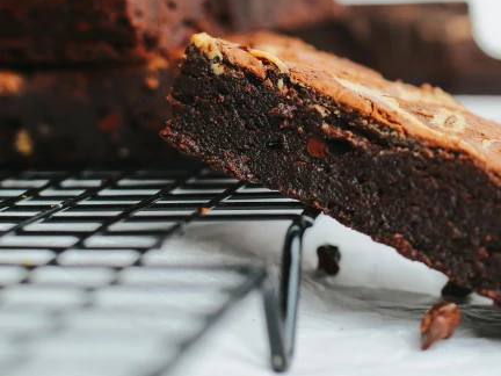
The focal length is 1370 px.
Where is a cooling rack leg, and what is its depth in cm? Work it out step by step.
Position in the image: (284, 299)
Edge pixels: (275, 370), (296, 222)
Size in pixels = √((296 - 275)² + (370 - 222)²) = 149 px
Actual size ≈ 2.4 cm
Depth = focal length × actual size / size in pixels = 1370 × 2.4 / 149 = 22.1 cm
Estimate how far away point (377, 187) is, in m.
0.234
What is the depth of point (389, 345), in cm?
22.6
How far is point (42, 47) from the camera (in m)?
0.304
